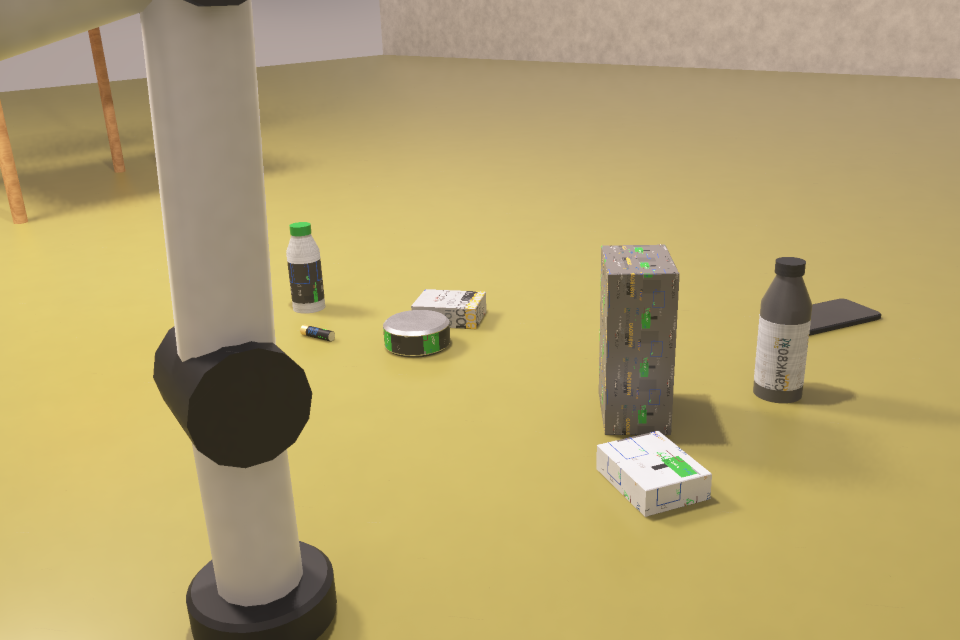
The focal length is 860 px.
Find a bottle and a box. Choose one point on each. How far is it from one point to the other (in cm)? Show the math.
Bottle: pixel (783, 334), depth ≈ 89.9 cm
Box: pixel (454, 306), depth ≈ 115.6 cm
Offset in the image plane ≈ 35.4 cm
Depth offset = 115.6 - 89.9 = 25.7 cm
Straight-line distance = sqrt(offset in the image plane^2 + depth offset^2) = sqrt(35.4^2 + 25.7^2) = 43.7 cm
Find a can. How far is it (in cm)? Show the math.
Position in the image: (416, 333)
Edge pixels: (384, 333), (449, 333)
Size in pixels = 449 - 384 = 65 px
True size ≈ 8.1 cm
Distance from the camera = focal length * true size / size in pixels = 860 * 8.1 / 65 = 107.2 cm
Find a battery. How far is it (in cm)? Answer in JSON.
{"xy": [317, 333], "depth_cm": 113.6}
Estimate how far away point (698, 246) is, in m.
1.483
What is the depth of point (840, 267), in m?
1.350
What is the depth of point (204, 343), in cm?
52.6
